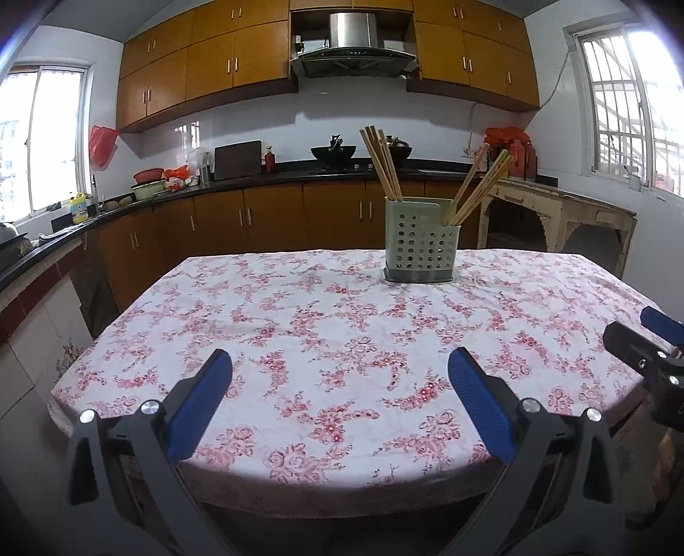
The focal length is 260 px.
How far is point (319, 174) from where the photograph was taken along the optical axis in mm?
1540

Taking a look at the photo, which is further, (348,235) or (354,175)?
(348,235)

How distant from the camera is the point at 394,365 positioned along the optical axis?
27.6cm

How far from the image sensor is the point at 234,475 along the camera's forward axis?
15.6 cm

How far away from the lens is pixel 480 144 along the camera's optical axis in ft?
6.146

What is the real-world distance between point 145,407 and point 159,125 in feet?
9.134

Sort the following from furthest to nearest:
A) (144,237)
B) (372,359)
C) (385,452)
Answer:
(144,237) → (372,359) → (385,452)

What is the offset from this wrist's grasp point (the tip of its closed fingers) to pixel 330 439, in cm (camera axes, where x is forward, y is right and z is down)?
(6.4, -0.9, 10.1)

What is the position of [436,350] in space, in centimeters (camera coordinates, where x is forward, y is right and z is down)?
(29.5, 11.5, 8.5)

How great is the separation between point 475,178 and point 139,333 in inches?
72.29

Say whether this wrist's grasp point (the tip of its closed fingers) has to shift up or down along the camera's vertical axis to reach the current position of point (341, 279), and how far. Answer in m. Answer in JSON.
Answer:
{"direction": "up", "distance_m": 0.035}

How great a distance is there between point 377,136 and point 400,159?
1.515 metres

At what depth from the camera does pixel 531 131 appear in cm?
158.9

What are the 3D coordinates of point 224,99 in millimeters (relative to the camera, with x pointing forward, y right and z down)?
(1578, -929, -1437)

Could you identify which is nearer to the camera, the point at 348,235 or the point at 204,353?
the point at 204,353

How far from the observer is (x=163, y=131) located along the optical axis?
5.789 ft

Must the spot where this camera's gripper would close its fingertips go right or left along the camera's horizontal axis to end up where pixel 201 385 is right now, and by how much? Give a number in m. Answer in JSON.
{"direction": "left", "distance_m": 0.053}

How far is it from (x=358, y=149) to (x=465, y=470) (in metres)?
2.138

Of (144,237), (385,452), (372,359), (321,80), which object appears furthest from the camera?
(321,80)

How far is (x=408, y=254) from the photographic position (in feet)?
1.447

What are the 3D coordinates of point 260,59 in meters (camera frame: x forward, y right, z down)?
(1.284, -0.558, -1.527)

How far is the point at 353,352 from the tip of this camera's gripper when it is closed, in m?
0.176

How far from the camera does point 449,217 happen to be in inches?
16.88

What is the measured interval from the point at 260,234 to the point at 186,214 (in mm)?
568

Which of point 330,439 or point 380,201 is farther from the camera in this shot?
point 380,201

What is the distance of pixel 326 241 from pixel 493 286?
131.7cm

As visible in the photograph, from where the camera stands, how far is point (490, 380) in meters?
0.083
